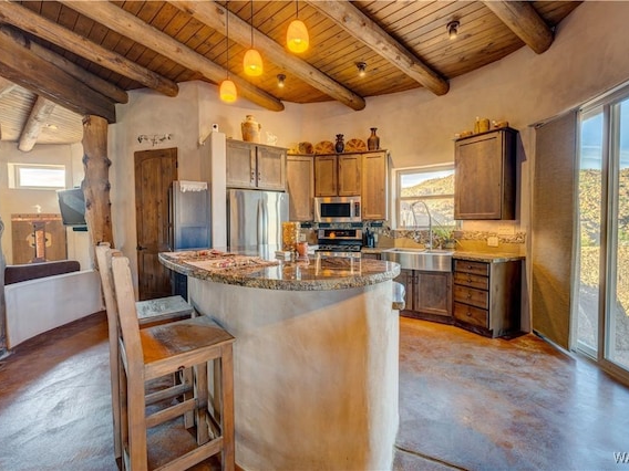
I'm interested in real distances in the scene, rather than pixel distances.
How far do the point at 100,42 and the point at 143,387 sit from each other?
4107 millimetres

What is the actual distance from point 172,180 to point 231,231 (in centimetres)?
137

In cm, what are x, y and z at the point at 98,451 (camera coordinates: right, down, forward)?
(-123, 123, 182)

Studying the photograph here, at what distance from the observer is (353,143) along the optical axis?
4.84m

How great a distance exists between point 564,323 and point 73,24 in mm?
5805

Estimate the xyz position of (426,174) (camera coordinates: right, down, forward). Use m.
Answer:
(1.64, -0.90, 4.58)

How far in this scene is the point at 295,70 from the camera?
3.90m

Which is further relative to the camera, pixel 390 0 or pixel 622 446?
pixel 390 0

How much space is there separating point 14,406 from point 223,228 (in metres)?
2.45

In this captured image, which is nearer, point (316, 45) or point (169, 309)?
point (169, 309)

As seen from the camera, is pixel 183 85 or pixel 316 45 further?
pixel 183 85

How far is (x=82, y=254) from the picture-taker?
25.0ft

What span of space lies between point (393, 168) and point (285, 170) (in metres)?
1.64

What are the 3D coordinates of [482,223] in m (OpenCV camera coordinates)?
(2.14, -0.15, 3.97)

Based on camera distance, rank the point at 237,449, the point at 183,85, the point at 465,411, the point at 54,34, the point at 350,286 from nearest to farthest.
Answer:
the point at 350,286, the point at 237,449, the point at 465,411, the point at 54,34, the point at 183,85

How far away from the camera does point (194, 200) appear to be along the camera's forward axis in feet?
13.4

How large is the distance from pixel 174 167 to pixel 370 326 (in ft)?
13.7

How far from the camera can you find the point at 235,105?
15.9ft

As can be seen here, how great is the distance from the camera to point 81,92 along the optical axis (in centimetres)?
421

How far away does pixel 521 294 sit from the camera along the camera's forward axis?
3594 millimetres

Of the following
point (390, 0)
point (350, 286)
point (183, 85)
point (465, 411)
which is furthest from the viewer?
point (183, 85)

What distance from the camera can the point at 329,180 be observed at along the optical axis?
4.85 metres

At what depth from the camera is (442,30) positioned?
10.5 ft
